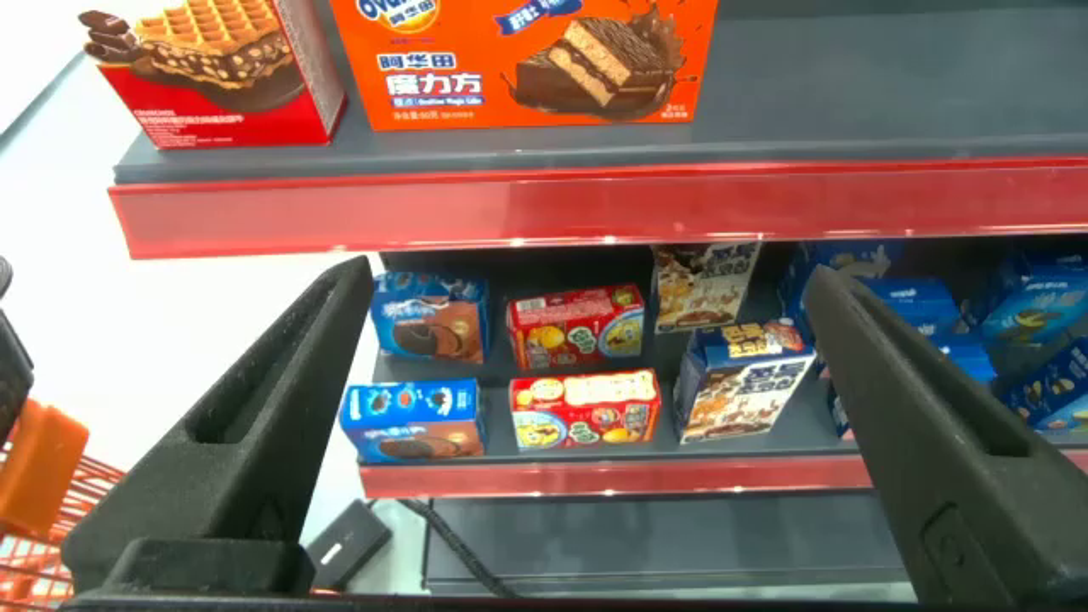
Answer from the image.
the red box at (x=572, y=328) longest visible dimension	13.0 cm
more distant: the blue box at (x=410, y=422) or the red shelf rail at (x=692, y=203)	the blue box
